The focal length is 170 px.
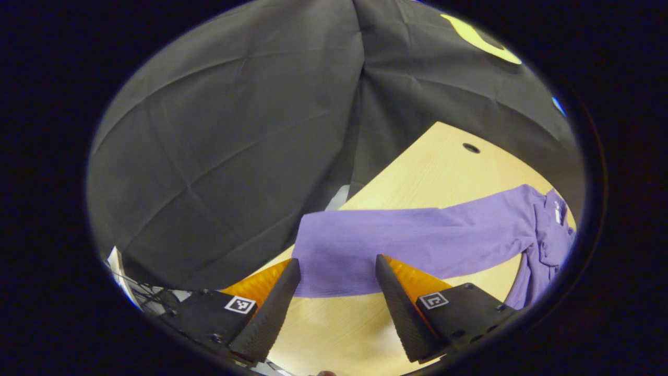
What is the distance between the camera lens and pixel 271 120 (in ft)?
1.900

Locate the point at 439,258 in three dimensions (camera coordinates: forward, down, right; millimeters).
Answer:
(152, 89, 123)

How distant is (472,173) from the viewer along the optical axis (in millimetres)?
267

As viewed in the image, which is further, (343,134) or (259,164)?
(343,134)

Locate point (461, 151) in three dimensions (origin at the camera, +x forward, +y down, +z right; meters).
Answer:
(0.338, -0.120, 0.338)

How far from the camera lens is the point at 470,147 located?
0.357 metres

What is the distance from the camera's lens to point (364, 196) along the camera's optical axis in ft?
0.824

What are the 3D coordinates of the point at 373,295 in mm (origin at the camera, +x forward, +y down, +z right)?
(135, 120, 40)

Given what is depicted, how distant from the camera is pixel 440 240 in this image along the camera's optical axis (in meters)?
0.170

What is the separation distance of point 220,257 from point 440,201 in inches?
37.34

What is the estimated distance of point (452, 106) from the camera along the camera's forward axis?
18.56 inches

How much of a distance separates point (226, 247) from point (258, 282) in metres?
0.789

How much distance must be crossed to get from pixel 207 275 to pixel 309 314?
938mm

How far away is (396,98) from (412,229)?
78.8cm

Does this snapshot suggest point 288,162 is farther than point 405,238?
Yes

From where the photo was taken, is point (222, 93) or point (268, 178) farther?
point (268, 178)

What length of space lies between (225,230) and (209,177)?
0.984 ft

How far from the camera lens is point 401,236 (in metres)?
0.185

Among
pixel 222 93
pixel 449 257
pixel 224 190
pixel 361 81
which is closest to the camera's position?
pixel 449 257

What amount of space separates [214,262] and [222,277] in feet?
0.600

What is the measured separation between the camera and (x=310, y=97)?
62.6 centimetres

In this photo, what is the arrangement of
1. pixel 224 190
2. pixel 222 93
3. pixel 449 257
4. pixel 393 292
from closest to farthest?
pixel 393 292, pixel 449 257, pixel 222 93, pixel 224 190

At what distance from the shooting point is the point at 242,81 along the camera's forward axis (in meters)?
0.402
